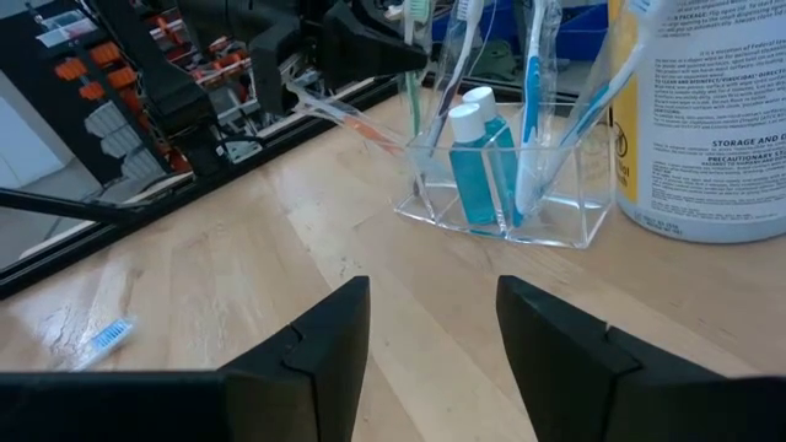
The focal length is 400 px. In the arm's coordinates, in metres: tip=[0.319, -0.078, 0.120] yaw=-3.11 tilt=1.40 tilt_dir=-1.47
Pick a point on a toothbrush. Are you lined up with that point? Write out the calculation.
Toothbrush: at (528, 158)
Where the gripper would land, going straight down: below the picture
Error right in the picture ≈ 0.064 m
Error up in the picture ≈ 0.169 m
Picture right, in the arm's axes = (cos(yaw), sin(yaw)) = (cos(-3.11), sin(-3.11)) = (-1.000, -0.032)
Picture up, in the arm's axes = (-sin(yaw), cos(yaw)) = (0.032, -1.000)
Move = error right × picture right + error up × picture up = 0.064 × (-1.000, -0.032) + 0.169 × (0.032, -1.000) = (-0.059, -0.171) m
Goal = tip + move = (0.319, -0.078) + (-0.059, -0.171) = (0.260, -0.249) m
Distance to move = √((-0.059)² + (-0.171)²) = 0.181 m
Lined up (within 0.02 m)? 0.181 ≥ 0.02, so no
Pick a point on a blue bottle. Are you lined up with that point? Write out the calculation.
Blue bottle: at (464, 117)
Where the gripper would land, going straight down: below the picture
Error right in the picture ≈ 0.032 m
Error up in the picture ≈ 0.180 m
Picture right, in the arm's axes = (cos(yaw), sin(yaw)) = (cos(-3.11), sin(-3.11)) = (-1.000, -0.032)
Picture up, in the arm's axes = (-sin(yaw), cos(yaw)) = (0.032, -1.000)
Move = error right × picture right + error up × picture up = 0.032 × (-1.000, -0.032) + 0.180 × (0.032, -1.000) = (-0.026, -0.181) m
Goal = tip + move = (0.319, -0.078) + (-0.026, -0.181) = (0.293, -0.259) m
Distance to move = √((-0.026)² + (-0.181)²) = 0.183 m
Lined up (within 0.02 m)? 0.183 ≥ 0.02, so no
